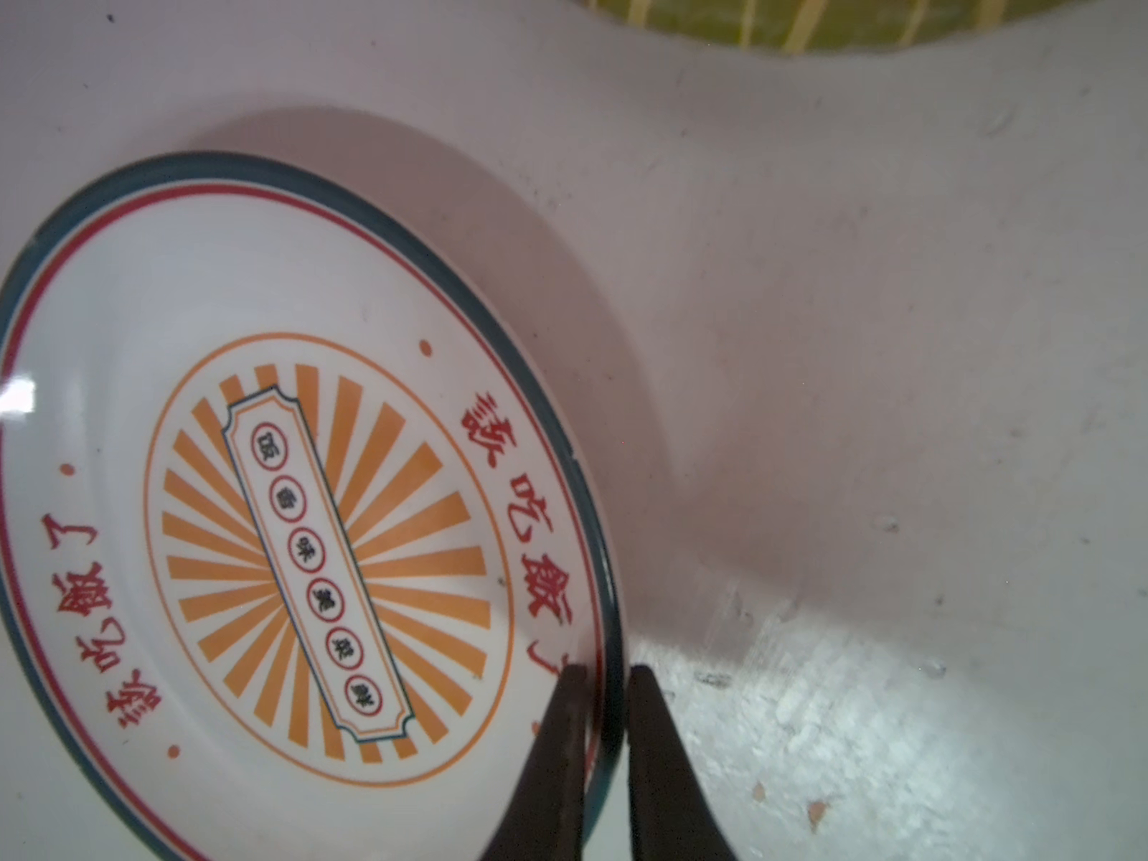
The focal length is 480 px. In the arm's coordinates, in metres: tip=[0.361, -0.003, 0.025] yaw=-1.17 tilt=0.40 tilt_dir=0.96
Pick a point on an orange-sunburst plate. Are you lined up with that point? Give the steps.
Orange-sunburst plate: pixel (286, 522)
Where the gripper would land: (608, 683)
Gap right in the image ≈ -0.083 m
Gap up in the image ≈ 0.023 m
Image right, in the arm's axes = (cos(yaw), sin(yaw)) = (cos(-1.17), sin(-1.17)) = (0.390, -0.921)
Image up, in the arm's axes = (-sin(yaw), cos(yaw)) = (0.921, 0.390)
Move = gap right × image right + gap up × image up = -0.083 × (0.390, -0.921) + 0.023 × (0.921, 0.390) = (-0.011, 0.085) m
Target = tip + move = (0.361, -0.003) + (-0.011, 0.085) = (0.350, 0.082) m
Distance to move = √((-0.011)² + 0.085²) = 0.086 m
Lined up (within 0.02 m)? 0.086 ≥ 0.02, so no
